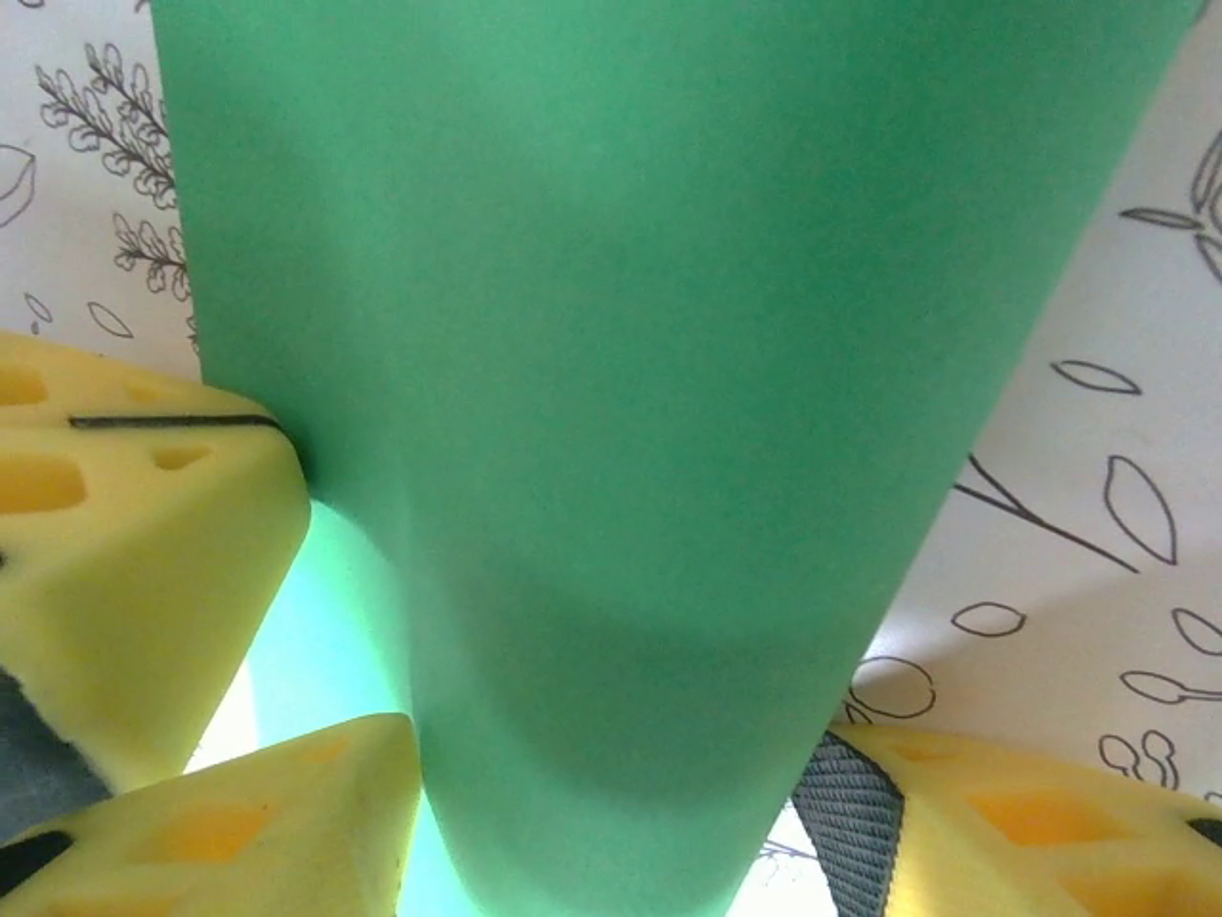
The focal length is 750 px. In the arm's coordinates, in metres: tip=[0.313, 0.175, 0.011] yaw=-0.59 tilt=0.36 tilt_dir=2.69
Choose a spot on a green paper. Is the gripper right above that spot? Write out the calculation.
Green paper: at (634, 304)
Where the gripper would land: (626, 742)
Error right in the picture ≈ 0.003 m
Error up in the picture ≈ 0.058 m
Picture right, in the arm's axes = (cos(yaw), sin(yaw)) = (cos(-0.59), sin(-0.59)) = (0.831, -0.556)
Picture up, in the arm's axes = (-sin(yaw), cos(yaw)) = (0.556, 0.831)
Move = error right * picture right + error up * picture up = 0.003 * (0.831, -0.556) + 0.058 * (0.556, 0.831) = (0.035, 0.047) m
Target = tip + move = (0.313, 0.175) + (0.035, 0.047) = (0.348, 0.222) m
Length of the move = sqrt(0.035^2 + 0.047^2) = 0.059 m
Lined up (within 0.02 m)? 0.059 >= 0.02, so no
